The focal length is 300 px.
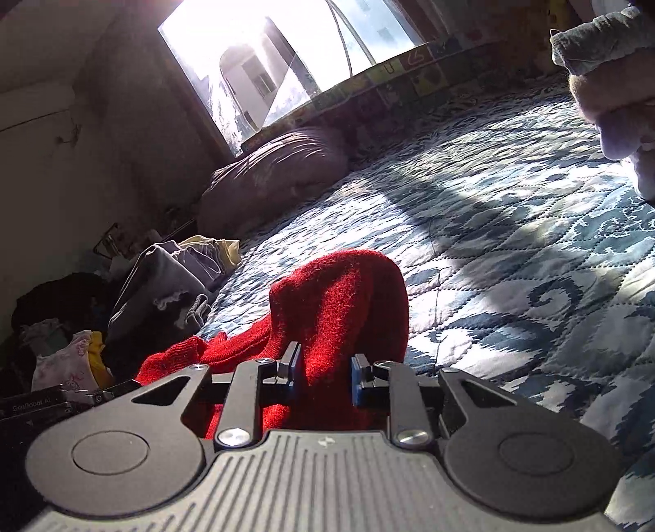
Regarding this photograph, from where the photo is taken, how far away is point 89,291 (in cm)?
113.8

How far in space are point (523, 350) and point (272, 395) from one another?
0.14 metres

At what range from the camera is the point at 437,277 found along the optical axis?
25.2cm

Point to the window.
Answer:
(262,61)

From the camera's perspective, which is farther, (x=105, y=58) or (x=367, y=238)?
(x=105, y=58)

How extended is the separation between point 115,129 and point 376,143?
1.98m

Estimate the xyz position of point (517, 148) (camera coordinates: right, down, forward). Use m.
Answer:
(0.347, -0.229, 0.432)

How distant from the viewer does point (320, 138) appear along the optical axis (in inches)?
49.22

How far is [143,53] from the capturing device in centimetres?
145.4

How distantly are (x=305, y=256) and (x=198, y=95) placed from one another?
1.71 meters

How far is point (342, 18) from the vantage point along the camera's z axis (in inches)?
44.76

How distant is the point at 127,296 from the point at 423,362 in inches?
22.33

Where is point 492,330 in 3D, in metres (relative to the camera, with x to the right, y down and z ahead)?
(0.107, 0.034, 0.171)

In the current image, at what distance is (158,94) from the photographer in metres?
1.60

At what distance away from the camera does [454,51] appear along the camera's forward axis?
1.08 metres

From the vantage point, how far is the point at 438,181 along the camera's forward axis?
0.50 m

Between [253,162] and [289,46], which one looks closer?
[253,162]
